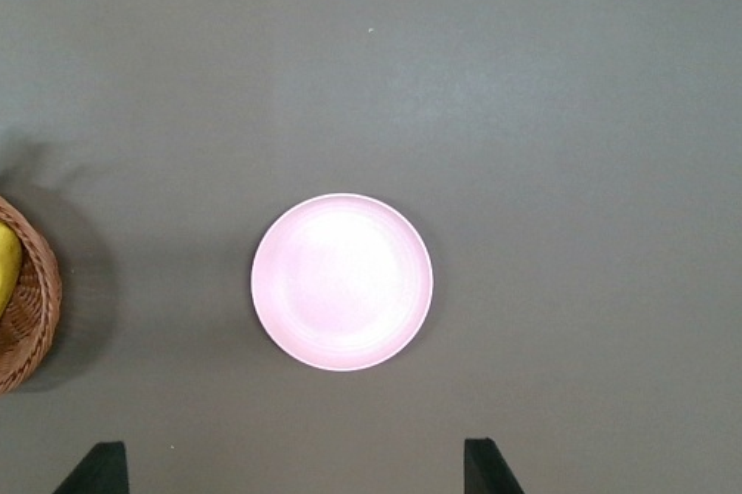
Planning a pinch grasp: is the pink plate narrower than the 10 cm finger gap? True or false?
False

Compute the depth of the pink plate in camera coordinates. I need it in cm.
About 62.9 cm.

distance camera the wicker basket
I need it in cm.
63.4 cm from the camera.

